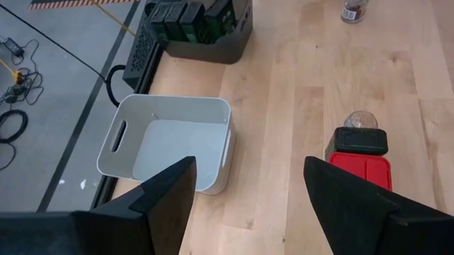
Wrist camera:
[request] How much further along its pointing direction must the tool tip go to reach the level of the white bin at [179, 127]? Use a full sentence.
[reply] The forward offset of the white bin at [179, 127] from the gripper's fingertips along the approach axis is 30.8 cm.
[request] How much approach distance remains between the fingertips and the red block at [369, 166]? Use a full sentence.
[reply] Ignoring sideways offset, the red block at [369, 166] is ahead of the fingertips along the approach axis by 13.2 cm.
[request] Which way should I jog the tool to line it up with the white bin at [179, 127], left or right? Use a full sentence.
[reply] To grasp the white bin at [179, 127], the jaws have to slide left.
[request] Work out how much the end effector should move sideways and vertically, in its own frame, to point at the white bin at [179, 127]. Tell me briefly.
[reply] The gripper should go 10.4 cm left and 8.7 cm down.
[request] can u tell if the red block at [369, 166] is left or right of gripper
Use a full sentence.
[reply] To grasp the red block at [369, 166], the jaws have to slide right.
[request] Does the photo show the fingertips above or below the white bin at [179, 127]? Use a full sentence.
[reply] The fingertips appear below the white bin at [179, 127] in the photo.
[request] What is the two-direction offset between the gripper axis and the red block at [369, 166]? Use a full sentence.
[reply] It's 14.9 cm right and 7.2 cm down in the gripper's frame.
